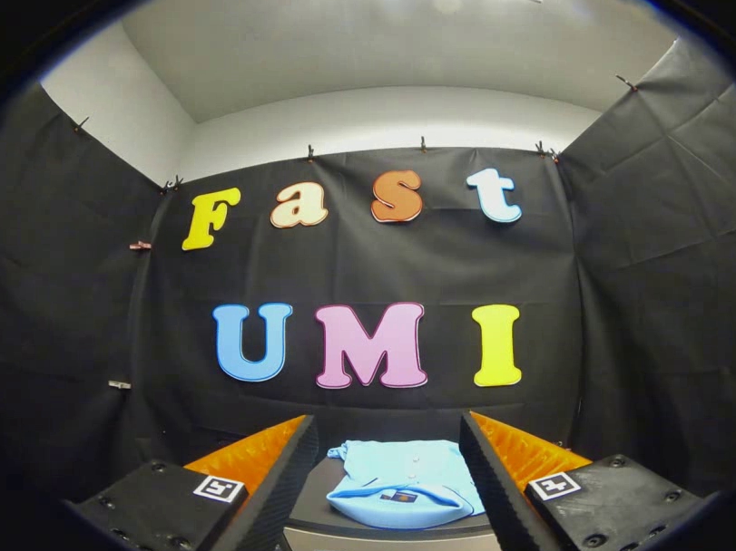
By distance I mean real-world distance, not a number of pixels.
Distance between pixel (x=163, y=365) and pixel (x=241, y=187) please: roughly 94.8 cm
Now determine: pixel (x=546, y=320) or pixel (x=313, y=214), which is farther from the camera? pixel (x=313, y=214)
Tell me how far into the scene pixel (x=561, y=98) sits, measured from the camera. roughly 163.4 cm
